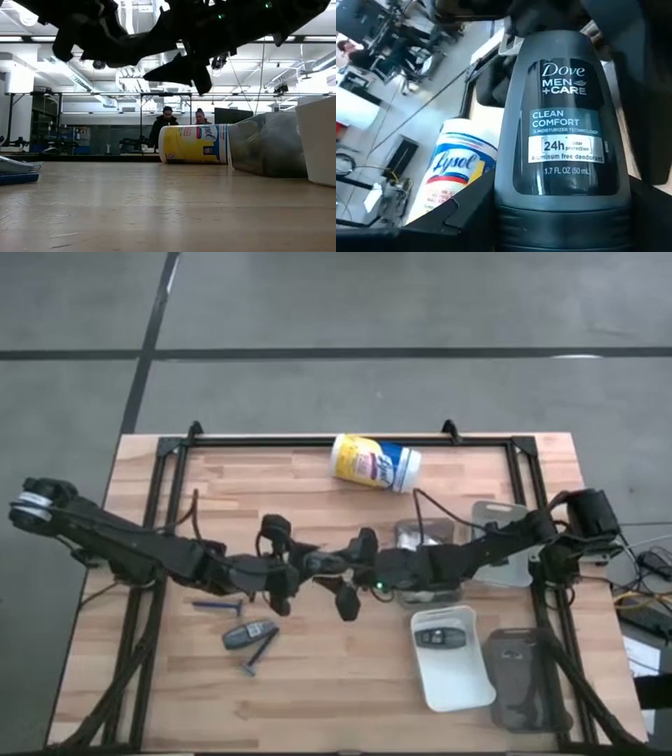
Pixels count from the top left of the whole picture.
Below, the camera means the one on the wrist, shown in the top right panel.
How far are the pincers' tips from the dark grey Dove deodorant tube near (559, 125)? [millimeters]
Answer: 37
